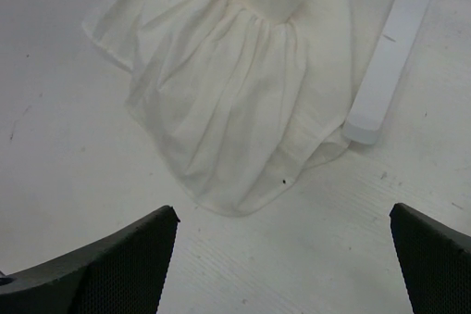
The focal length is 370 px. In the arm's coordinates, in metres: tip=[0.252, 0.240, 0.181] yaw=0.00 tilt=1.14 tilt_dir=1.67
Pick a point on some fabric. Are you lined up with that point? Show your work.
Fabric: pixel (227, 26)
Where the gripper would land if lowered straight down: (327, 231)
Offset right in the picture ≈ -0.073 m
Offset up in the picture ≈ 0.169 m
Picture right, in the arm's axes = (cos(yaw), sin(yaw)) = (cos(0.00), sin(0.00)) = (1.000, 0.000)
Picture up, in the arm's axes = (-sin(yaw), cos(yaw)) = (0.000, 1.000)
Move = offset right × picture right + offset up × picture up = -0.073 × (1.000, 0.000) + 0.169 × (0.000, 1.000) = (-0.073, 0.169) m
New position = tip + move = (0.252, 0.240) + (-0.073, 0.169) = (0.179, 0.409) m
Distance to move = √((-0.073)² + 0.169²) = 0.184 m
Lined up (within 0.02 m)? 0.184 ≥ 0.02, so no
